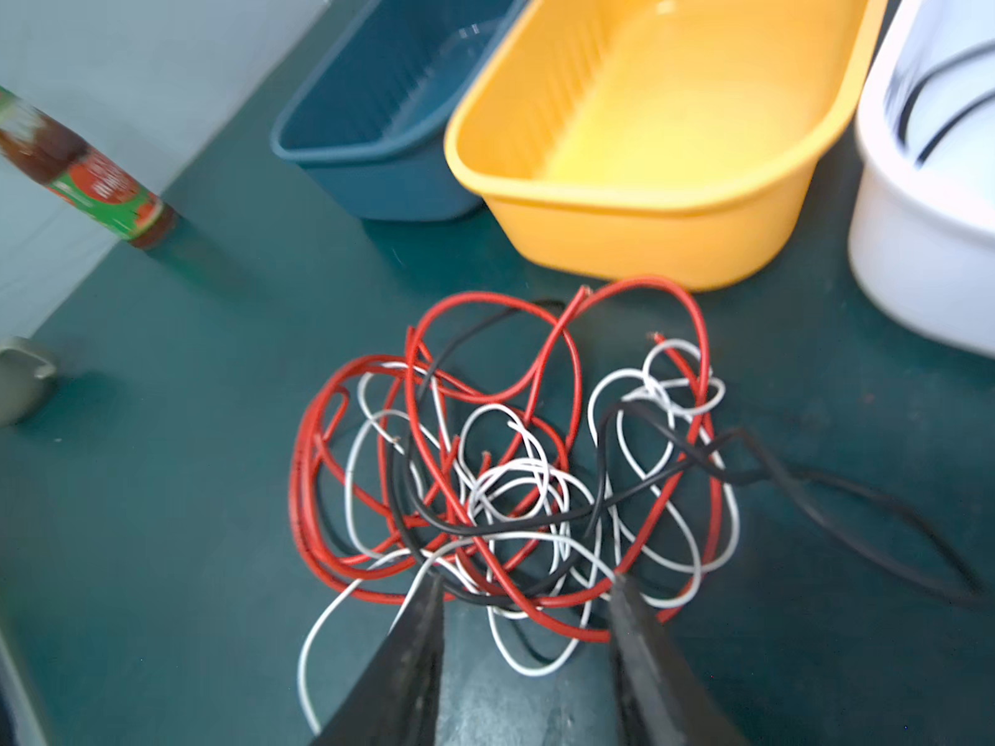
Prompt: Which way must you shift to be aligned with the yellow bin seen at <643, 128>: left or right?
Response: right

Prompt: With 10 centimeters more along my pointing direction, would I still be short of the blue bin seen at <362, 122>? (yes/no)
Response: yes

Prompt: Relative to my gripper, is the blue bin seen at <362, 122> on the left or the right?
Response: left

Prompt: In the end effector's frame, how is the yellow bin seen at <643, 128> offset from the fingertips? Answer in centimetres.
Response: right 7.6, then up 9.4, then forward 22.6

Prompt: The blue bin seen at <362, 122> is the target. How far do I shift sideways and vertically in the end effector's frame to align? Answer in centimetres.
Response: left 12.6, then up 10.0

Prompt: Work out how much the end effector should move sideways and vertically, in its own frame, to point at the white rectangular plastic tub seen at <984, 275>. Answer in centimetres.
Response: right 12.7, then up 5.7

